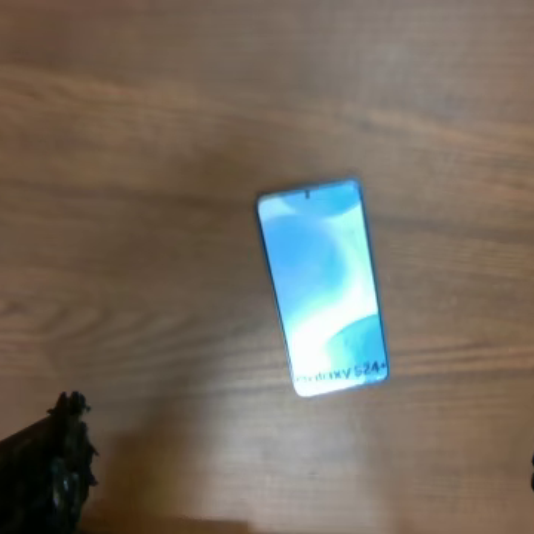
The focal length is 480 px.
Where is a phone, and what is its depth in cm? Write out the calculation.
Position in the image: (313, 229)
Opposite edges: (306, 188), (343, 387)
Size in pixels = √((343 - 306)² + (387 - 188)²) = 202 px
Actual size ≈ 15.5 cm
Distance = focal length × actual size / size in pixels = 480 × 15.5 / 202 = 36.8 cm
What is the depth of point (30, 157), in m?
0.324
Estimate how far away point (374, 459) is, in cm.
40.3
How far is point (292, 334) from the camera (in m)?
0.358
